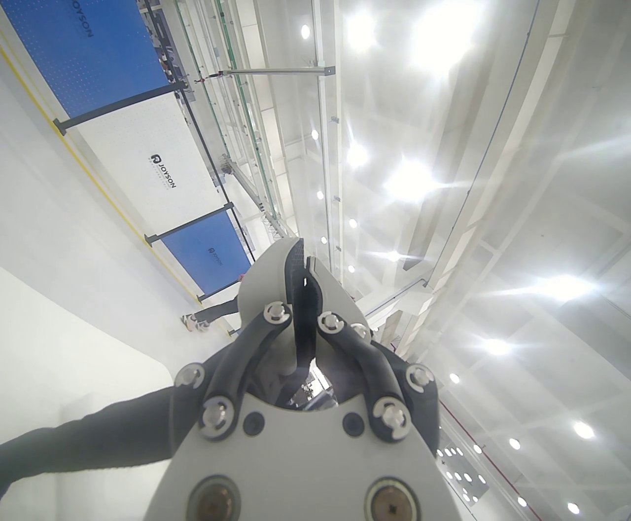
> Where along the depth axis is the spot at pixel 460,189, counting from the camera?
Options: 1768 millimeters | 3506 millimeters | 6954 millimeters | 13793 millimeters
3506 millimeters
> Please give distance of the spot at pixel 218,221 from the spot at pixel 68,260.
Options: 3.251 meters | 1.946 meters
1.946 meters
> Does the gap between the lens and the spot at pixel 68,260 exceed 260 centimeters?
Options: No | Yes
No
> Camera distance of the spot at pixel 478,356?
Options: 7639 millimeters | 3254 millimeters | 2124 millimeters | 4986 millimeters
4986 millimeters
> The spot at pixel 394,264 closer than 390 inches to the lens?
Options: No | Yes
Yes
